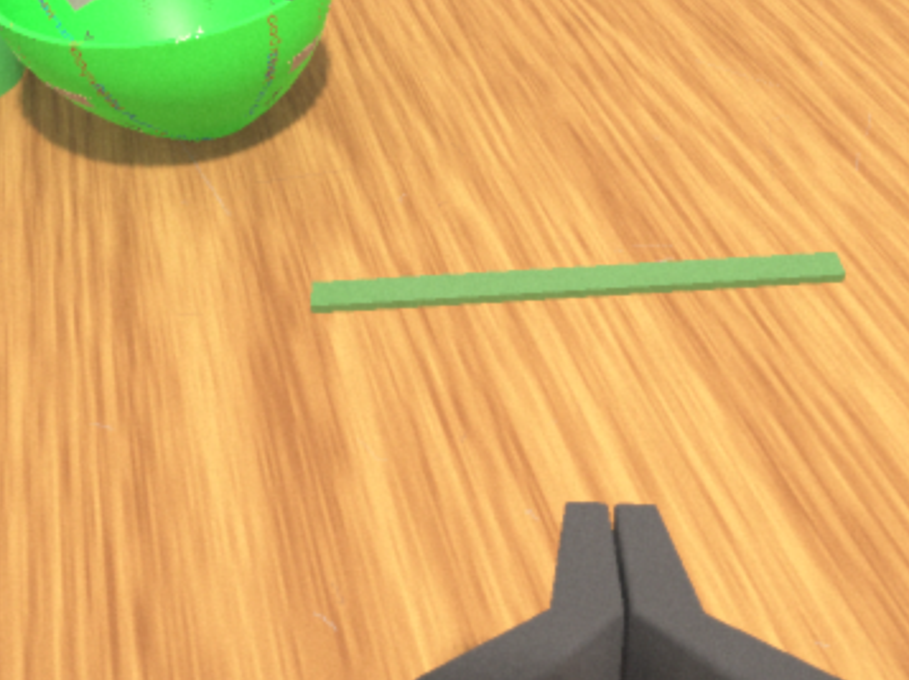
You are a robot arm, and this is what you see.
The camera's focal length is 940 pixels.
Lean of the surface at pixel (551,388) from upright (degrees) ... 90
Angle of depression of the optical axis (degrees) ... 47
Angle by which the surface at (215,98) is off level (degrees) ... 63
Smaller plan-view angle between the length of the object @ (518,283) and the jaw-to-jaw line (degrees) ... 6
